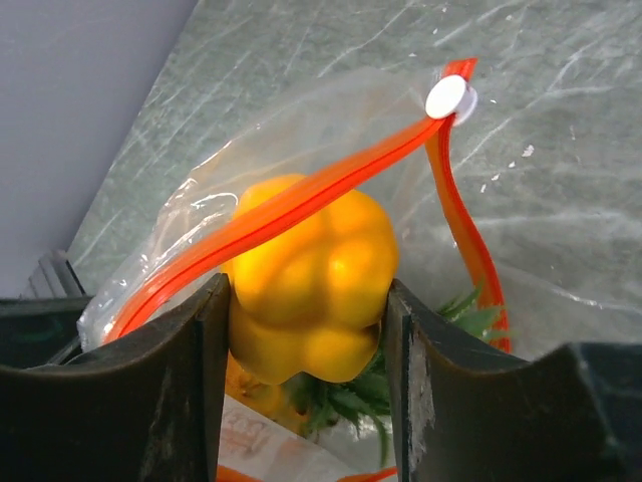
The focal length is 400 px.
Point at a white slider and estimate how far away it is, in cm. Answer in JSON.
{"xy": [451, 95], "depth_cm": 14.3}
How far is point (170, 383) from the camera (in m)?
0.080
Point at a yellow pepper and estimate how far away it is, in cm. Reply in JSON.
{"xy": [311, 288], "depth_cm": 13.0}
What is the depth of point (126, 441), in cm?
6.5
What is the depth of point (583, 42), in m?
0.213
